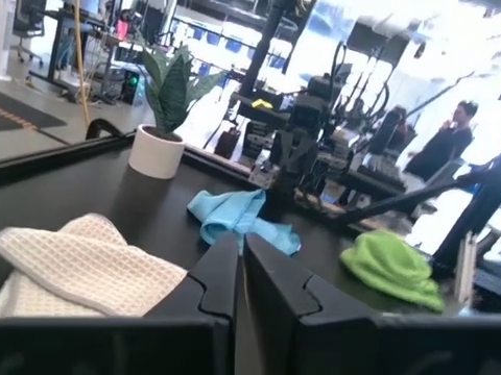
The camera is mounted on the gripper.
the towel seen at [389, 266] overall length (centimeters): 17.4
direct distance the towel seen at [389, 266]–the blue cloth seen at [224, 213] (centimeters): 28.8
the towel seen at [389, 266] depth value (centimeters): 54.9
